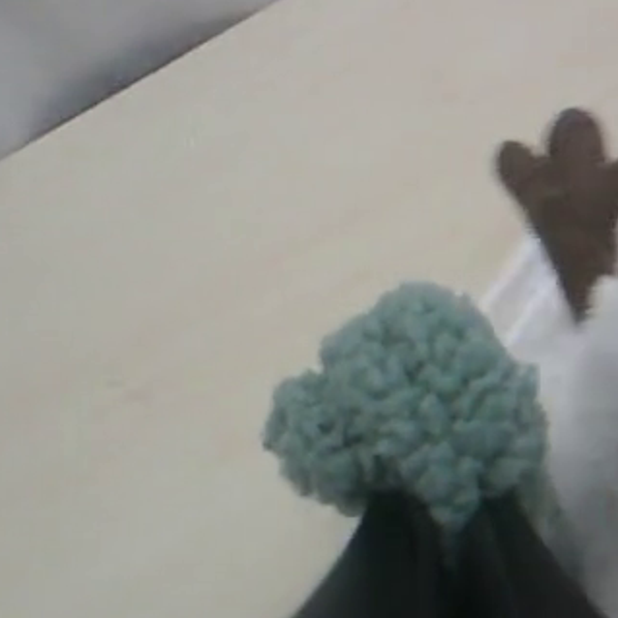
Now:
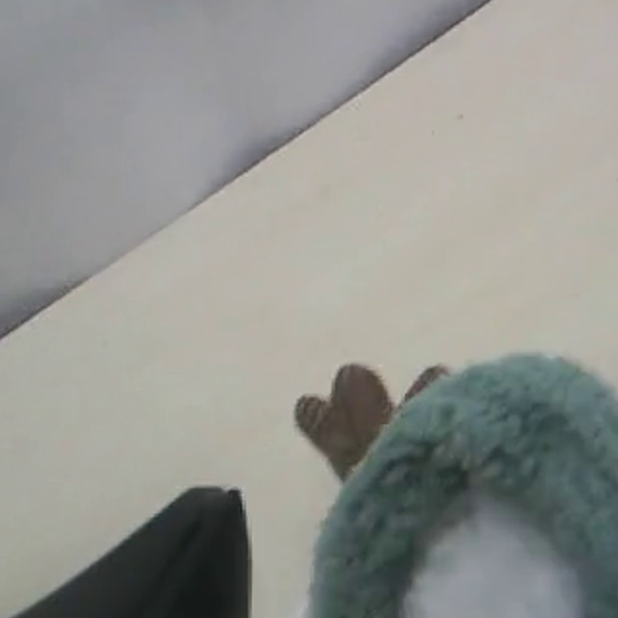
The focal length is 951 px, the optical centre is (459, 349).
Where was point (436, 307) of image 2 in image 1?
[602, 85]
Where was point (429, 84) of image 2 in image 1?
out of view
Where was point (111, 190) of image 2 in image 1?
out of view
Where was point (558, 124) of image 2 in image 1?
out of view
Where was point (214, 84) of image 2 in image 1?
out of view
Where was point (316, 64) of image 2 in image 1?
out of view
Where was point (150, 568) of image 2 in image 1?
on the gripper
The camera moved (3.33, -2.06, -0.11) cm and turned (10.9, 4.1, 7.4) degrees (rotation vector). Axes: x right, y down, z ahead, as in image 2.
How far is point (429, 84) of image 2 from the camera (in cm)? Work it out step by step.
In image 1: out of view, so can't triangulate
Estimated depth ≈ 55.5 cm
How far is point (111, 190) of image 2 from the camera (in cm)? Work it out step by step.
In image 1: out of view, so can't triangulate
Estimated depth ≈ 49.2 cm
